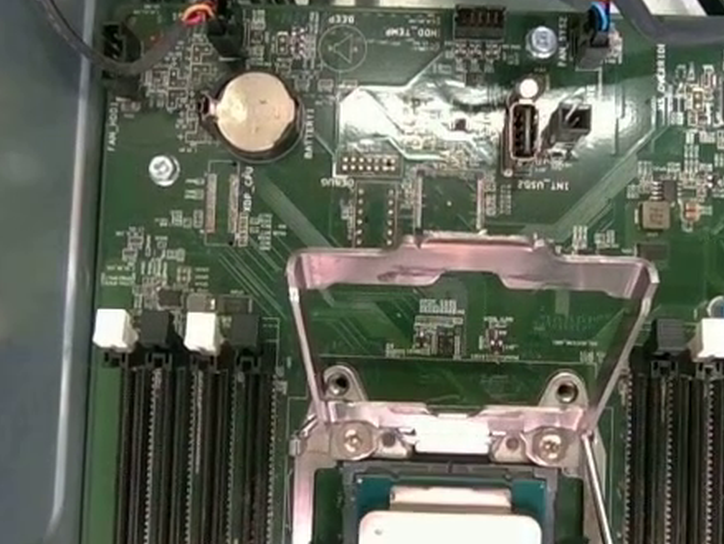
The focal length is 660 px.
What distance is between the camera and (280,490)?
0.160m

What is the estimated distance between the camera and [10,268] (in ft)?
0.461

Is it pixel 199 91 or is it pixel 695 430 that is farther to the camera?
pixel 199 91

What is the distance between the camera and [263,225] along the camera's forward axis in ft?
0.549

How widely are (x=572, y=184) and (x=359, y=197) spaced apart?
5.4cm

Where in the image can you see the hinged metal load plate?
(471, 275)

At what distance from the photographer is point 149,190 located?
0.170m

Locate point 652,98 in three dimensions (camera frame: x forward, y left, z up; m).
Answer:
(0.162, -0.073, 0.044)

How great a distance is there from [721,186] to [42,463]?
0.176m

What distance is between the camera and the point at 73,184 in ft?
0.536

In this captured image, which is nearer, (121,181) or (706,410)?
(706,410)

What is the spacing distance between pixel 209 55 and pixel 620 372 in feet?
0.429

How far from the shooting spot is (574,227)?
161 mm

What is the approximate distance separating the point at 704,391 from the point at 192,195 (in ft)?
0.442

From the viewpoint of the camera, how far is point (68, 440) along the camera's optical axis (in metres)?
0.161

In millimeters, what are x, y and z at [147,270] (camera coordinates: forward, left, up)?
(169, 53, 0)

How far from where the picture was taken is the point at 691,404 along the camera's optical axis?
0.151 meters
